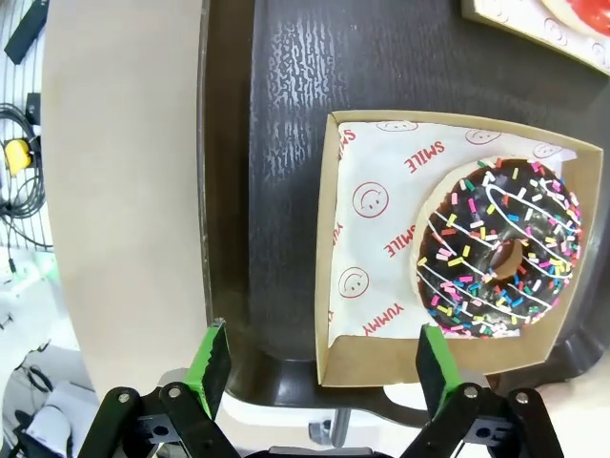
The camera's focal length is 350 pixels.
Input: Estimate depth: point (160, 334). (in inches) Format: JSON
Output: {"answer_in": 18}
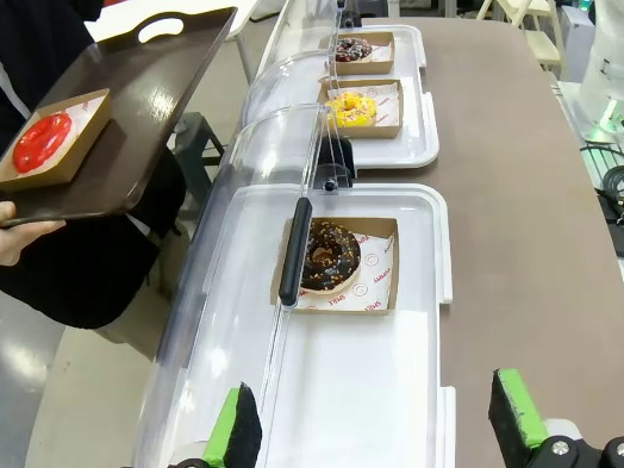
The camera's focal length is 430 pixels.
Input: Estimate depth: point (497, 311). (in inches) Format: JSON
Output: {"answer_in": 18}
